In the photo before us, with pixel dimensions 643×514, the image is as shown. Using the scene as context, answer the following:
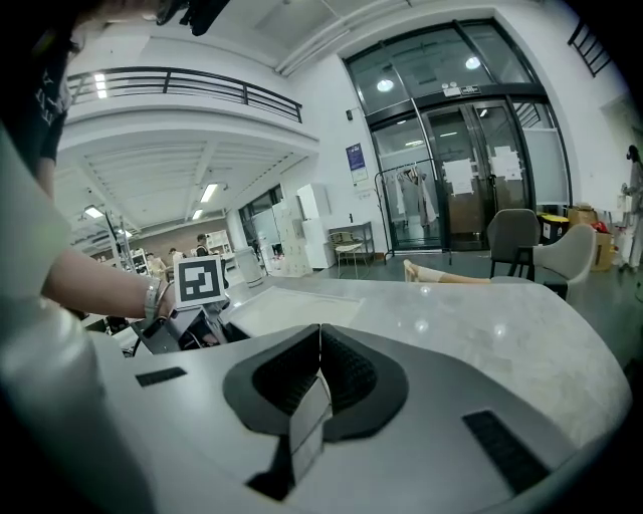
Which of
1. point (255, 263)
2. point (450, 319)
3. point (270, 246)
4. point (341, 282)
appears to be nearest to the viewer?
point (450, 319)

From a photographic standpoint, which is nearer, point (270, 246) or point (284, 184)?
point (284, 184)

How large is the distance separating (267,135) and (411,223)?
9.089ft

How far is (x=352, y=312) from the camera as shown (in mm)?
208

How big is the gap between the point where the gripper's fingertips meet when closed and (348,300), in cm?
14.8

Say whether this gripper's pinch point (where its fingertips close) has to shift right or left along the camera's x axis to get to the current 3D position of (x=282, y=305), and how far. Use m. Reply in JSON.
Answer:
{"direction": "left", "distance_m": 0.070}

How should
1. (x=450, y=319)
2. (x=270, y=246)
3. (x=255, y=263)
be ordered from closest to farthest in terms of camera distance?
1. (x=450, y=319)
2. (x=255, y=263)
3. (x=270, y=246)

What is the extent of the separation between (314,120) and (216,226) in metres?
4.431

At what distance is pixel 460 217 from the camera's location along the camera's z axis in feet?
6.240

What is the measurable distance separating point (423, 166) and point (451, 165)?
17.92 inches

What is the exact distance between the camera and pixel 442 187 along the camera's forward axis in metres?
1.932

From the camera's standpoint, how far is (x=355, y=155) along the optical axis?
236.1 cm

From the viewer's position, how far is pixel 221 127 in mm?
1329

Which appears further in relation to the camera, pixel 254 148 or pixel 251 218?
pixel 251 218

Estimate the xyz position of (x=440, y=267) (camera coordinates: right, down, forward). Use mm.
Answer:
(1645, 201, 1818)

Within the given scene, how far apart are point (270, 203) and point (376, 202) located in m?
3.203

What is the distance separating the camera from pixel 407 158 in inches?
84.33

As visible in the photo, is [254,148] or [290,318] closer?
[290,318]

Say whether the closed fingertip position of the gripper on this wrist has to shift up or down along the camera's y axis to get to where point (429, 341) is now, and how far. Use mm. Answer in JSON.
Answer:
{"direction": "down", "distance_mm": 87}

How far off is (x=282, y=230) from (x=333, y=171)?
1.706 meters

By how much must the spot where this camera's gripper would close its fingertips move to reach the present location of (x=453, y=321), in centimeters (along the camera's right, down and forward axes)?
(23.8, 6.8, 10.0)

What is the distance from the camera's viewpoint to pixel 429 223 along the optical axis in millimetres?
1782

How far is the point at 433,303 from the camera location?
0.273 metres

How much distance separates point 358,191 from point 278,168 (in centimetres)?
218.0

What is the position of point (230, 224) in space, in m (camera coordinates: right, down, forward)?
(-3.277, -1.026, 4.865)

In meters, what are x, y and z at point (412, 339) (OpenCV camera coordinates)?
(0.147, 0.142, 0.209)

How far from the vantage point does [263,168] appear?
3381 mm
